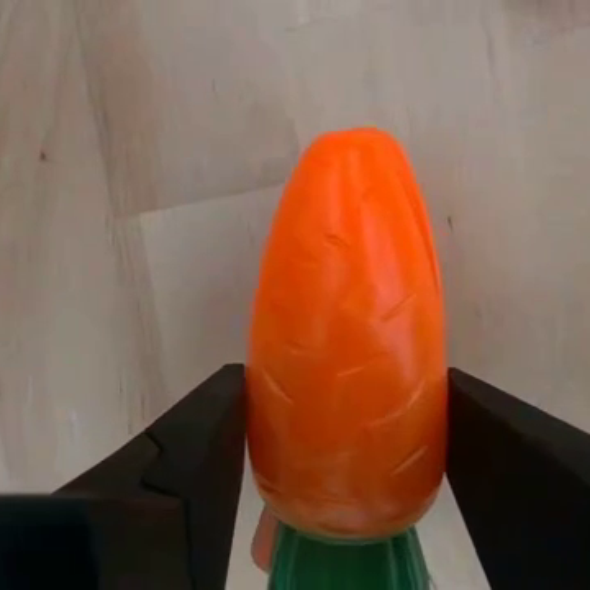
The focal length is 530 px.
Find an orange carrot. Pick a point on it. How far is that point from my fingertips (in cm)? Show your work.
Where the fingertips would meet: pixel (331, 388), depth ≈ 10.9 cm
Orange carrot: pixel (346, 328), depth ≈ 8.9 cm
Forward = object depth - fingertip depth = 8.9 - 10.9 = -2.0 cm
Right of the fingertips ≈ 0.1 cm
Down from the fingertips ≈ -1.3 cm
Distance = √(forward² + right² + down²) = √((-2.0)² + 0.1² + (-1.3)²) = 2.4 cm
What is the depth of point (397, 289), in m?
0.090
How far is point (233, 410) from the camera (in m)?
0.085
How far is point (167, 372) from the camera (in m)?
0.132
